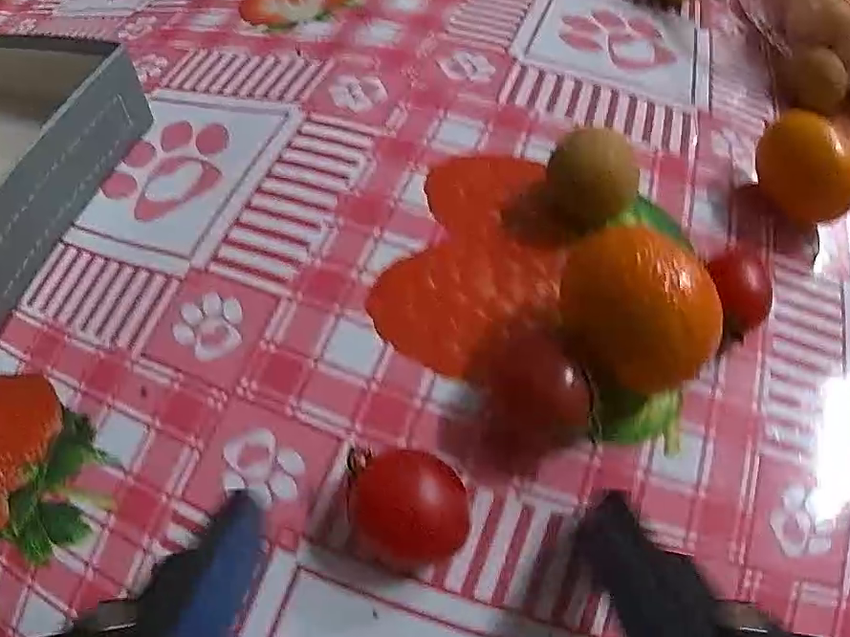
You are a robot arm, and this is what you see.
How far are the small brown-green round fruit at (591, 172) and the red cherry tomato at (410, 513) from each other?
9.5 centimetres
I'd like to know the width of the red cherry tomato at (410, 513).
2.2 centimetres
Please tell me the depth of the small brown-green round fruit at (591, 172) as seen from the camera.
14.2 centimetres
